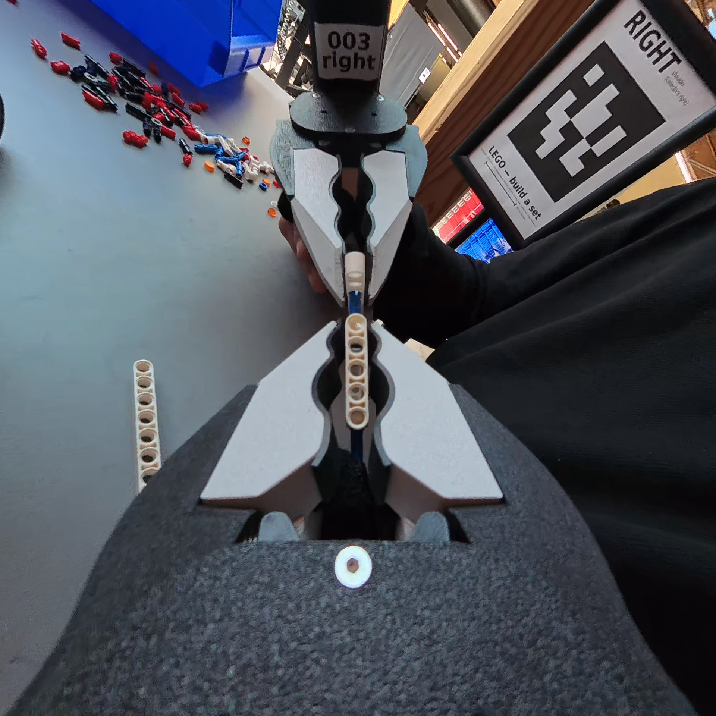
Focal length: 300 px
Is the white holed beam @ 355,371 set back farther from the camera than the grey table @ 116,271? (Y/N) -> N
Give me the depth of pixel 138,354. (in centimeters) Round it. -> 14
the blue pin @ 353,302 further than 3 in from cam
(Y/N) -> Y
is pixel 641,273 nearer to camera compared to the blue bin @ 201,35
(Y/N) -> Y
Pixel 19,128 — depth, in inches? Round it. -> 7
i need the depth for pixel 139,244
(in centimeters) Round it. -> 17
